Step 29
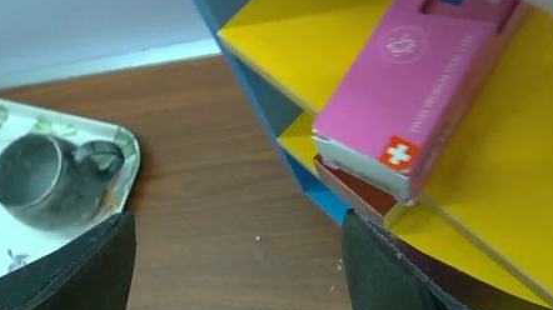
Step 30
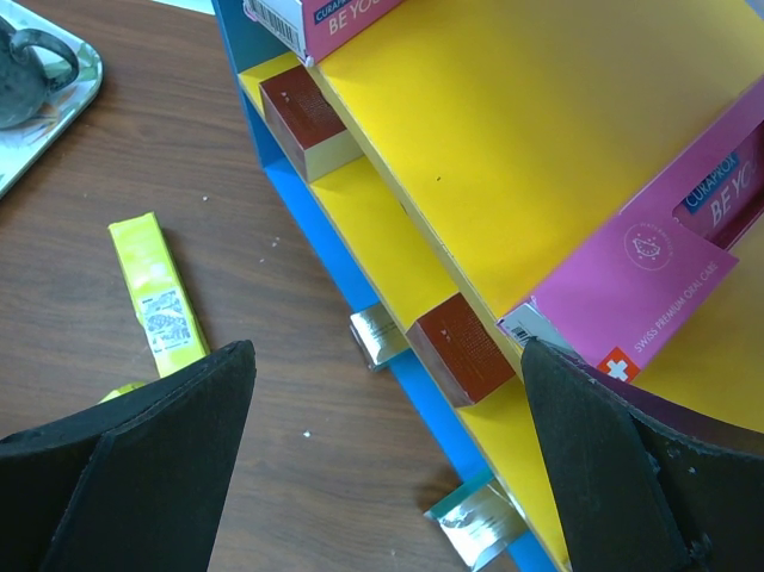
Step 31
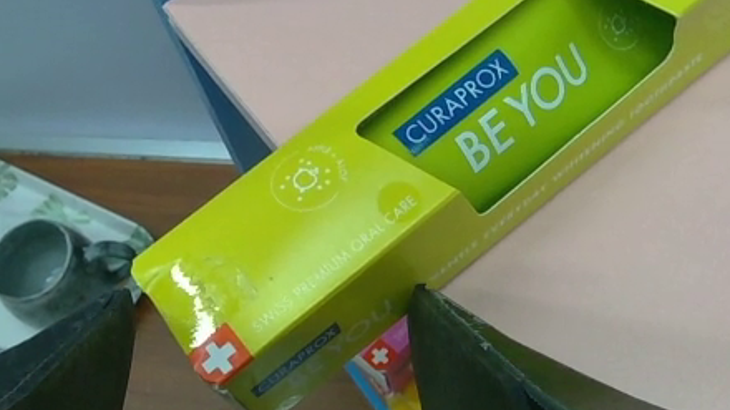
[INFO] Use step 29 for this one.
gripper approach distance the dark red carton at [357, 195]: 8.8 cm
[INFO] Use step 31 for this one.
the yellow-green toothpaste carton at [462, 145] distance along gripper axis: 2.4 cm
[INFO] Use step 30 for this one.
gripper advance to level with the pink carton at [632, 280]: 1.0 cm
